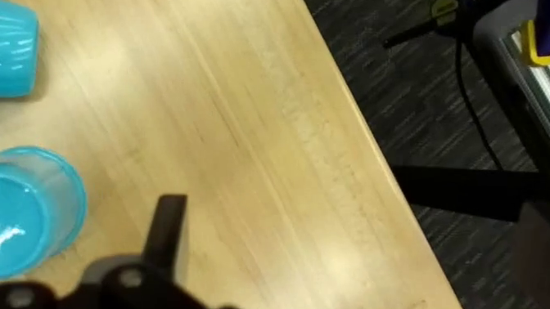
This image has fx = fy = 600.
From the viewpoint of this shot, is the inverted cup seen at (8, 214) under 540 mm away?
yes
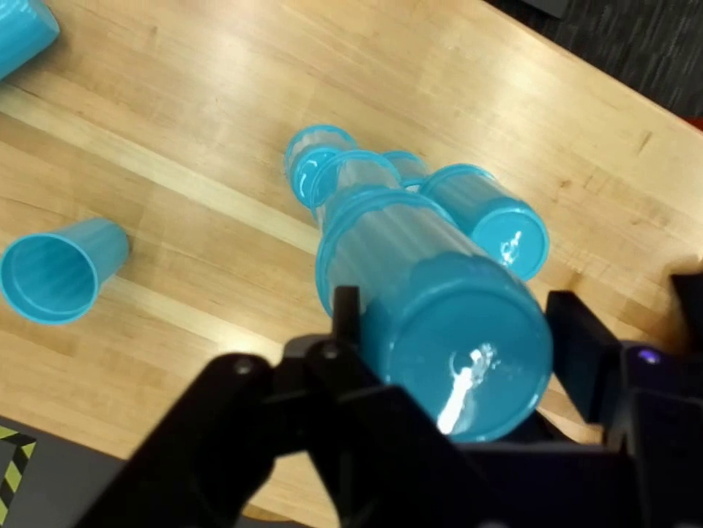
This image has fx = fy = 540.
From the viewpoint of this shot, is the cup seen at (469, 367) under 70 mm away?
no
